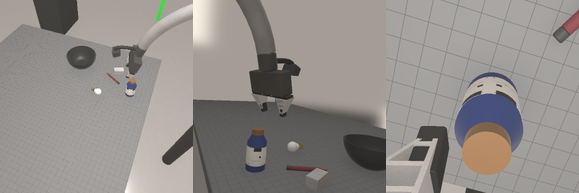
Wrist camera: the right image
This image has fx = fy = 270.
what depth is the bottle located at (489, 123) at
(Unit: millimetres)

170 millimeters

Report the depth value at the point at (481, 3). (Unit: millimetres)

231 millimeters

Please report the distance between the lens and the point at (567, 124). (Unit: millimetres)

263 millimeters

Is the point at (538, 34) less than 470 millimeters away from where the picture was taken? Return a boolean.

True

Which one is closer to the lens, the point at (516, 129) or the point at (565, 139), in this image?

The point at (516, 129)

What is the distance between the camera and the point at (437, 59), in millimetres?

250 millimeters

How far does the point at (433, 73) lie from the point of view of this shot, in millimetres?

255 millimeters

